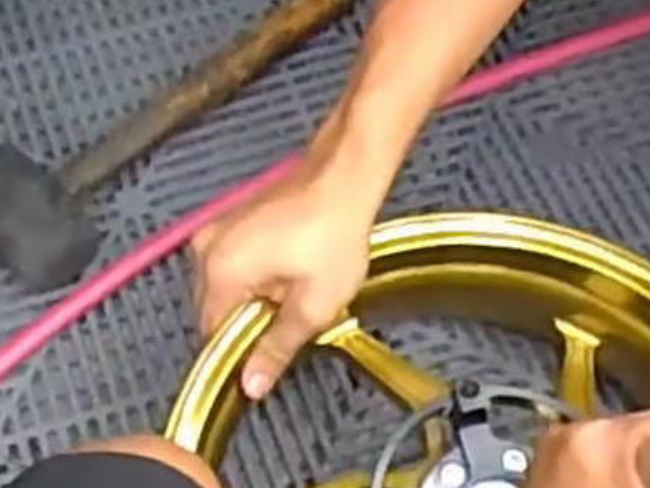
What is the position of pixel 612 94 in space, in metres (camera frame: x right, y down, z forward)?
(0.213, -0.112, 0.885)

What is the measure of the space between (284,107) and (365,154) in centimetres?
21.7

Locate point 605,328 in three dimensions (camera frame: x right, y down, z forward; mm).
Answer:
(168, 51, 715)

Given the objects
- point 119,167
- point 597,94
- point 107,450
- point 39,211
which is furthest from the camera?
point 597,94

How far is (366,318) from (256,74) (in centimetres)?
20.2

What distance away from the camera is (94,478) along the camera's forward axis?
49.0 cm

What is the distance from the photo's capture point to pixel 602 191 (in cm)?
83.8

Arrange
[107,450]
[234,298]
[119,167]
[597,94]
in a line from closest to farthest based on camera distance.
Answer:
[107,450]
[234,298]
[119,167]
[597,94]

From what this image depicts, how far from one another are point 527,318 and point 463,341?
0.142 ft

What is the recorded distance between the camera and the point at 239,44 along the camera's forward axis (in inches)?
31.82

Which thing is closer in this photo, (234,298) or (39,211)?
(234,298)

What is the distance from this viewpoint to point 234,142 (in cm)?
82.4

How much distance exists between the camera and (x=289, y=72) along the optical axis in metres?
0.840

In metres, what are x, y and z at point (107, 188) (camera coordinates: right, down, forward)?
(-0.150, -0.039, 0.788)

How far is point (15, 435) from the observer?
0.707m

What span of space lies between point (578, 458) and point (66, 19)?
536mm

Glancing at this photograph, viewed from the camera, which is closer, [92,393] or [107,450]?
[107,450]

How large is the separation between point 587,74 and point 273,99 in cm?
24.5

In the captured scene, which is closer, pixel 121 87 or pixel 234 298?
pixel 234 298

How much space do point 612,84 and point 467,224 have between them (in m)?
0.280

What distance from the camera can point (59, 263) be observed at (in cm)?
72.6

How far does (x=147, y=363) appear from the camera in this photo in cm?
73.7

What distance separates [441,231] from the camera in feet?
2.193
